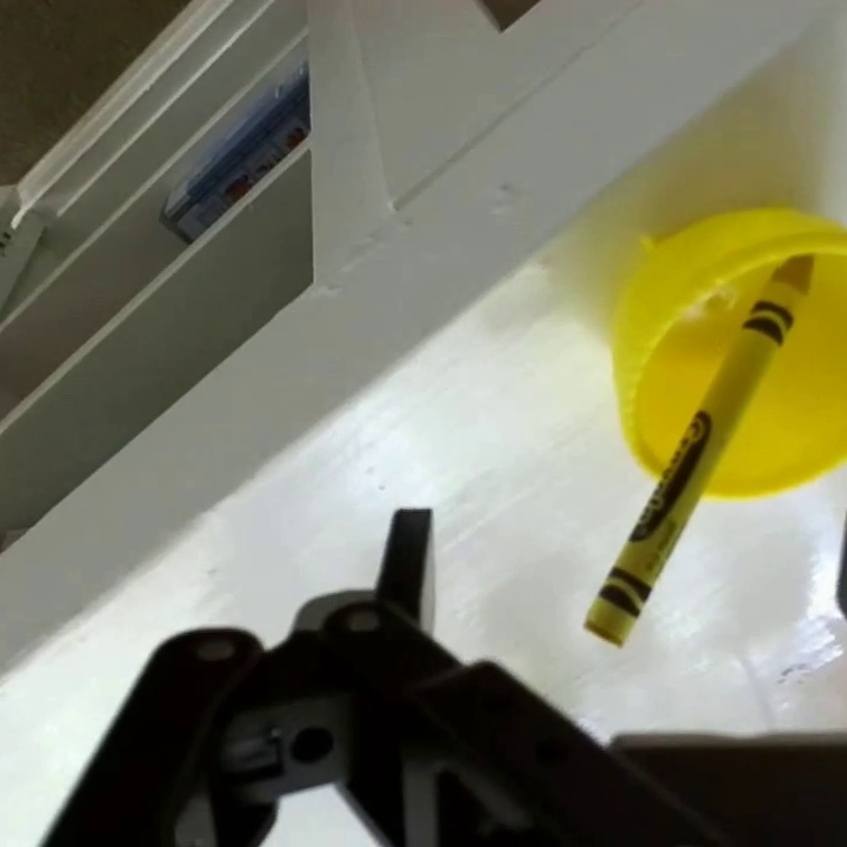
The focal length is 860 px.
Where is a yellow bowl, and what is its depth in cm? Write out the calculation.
Position in the image: (842, 377)
Edges: (760, 208), (785, 490)
Size in pixels = √((785 − 760)² + (490 − 208)²) = 283 px
Real size ≈ 5.7 cm
Depth = focal length × real size ÷ size in pixels = 860 × 5.7 ÷ 283 = 17.3 cm
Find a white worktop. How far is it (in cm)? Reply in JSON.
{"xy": [478, 448], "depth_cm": 20.3}
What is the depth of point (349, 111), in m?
0.394
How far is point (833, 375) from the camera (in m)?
0.174
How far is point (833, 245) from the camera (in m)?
0.143
